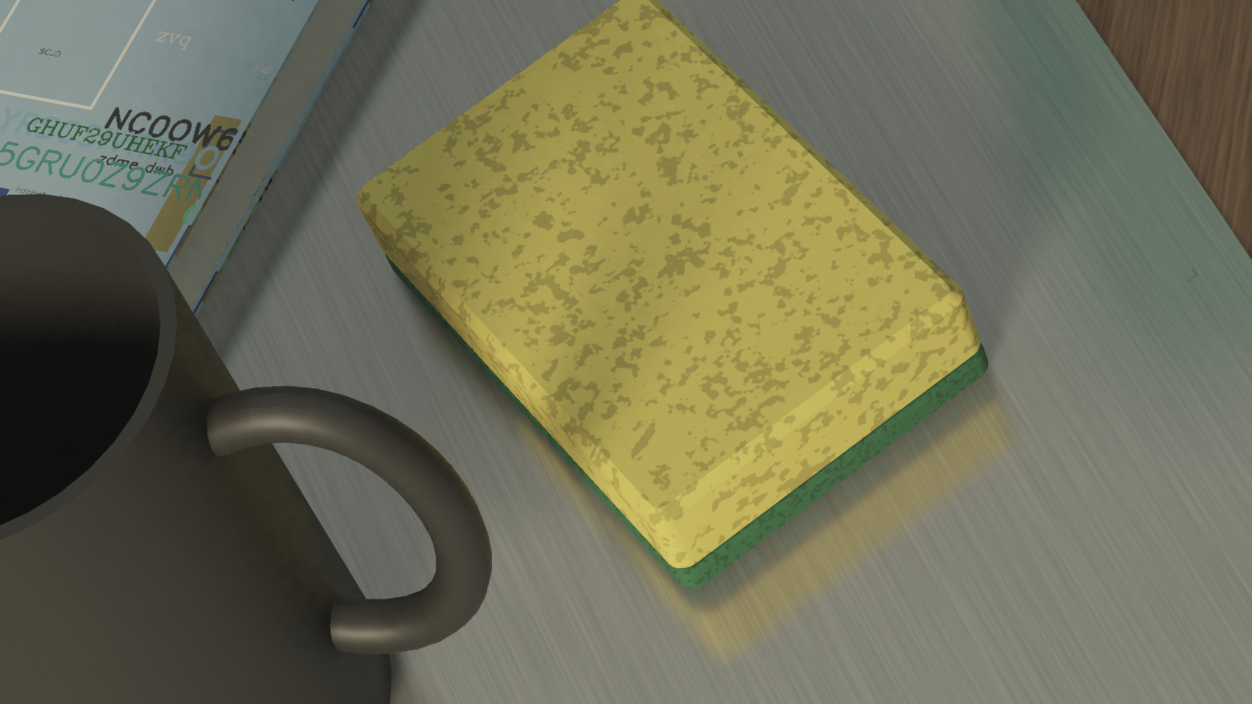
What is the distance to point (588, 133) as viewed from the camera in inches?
33.64

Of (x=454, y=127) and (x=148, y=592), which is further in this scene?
(x=454, y=127)

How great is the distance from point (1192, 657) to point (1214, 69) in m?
0.14

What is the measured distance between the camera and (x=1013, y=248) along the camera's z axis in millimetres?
840

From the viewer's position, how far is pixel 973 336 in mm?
815

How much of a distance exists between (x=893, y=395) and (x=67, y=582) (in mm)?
167

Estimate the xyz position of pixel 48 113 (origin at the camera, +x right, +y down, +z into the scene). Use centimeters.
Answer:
(-12.0, -5.0, 91.1)

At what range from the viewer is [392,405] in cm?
86.1

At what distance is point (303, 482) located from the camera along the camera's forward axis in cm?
85.6

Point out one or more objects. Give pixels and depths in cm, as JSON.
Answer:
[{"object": "mug", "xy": [184, 498], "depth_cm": 74.0}]

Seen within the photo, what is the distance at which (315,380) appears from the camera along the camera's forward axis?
87.0 cm

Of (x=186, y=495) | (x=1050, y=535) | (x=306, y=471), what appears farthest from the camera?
(x=306, y=471)

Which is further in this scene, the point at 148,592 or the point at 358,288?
the point at 358,288

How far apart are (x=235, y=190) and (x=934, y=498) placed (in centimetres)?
17.3

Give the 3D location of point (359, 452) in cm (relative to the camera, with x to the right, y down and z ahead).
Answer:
(-4.5, 1.7, 74.2)

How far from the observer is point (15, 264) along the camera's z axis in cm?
77.6

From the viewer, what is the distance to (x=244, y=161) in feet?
2.94

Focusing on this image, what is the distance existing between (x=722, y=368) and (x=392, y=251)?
0.09 m
